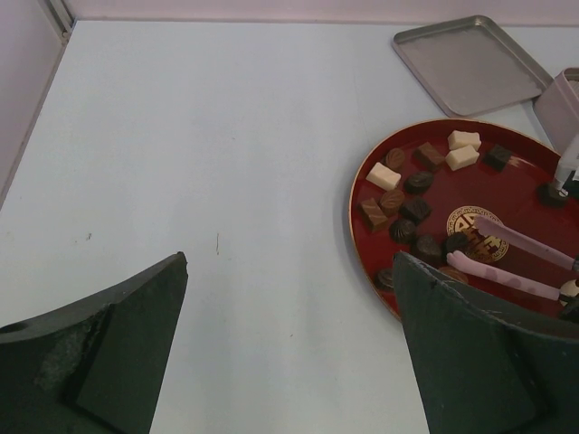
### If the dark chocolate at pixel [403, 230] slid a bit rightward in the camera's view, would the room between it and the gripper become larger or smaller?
larger

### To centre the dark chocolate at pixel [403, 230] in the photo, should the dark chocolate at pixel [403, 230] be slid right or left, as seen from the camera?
left

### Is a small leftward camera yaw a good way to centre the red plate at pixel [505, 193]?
no

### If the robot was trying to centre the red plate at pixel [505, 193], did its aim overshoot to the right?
no

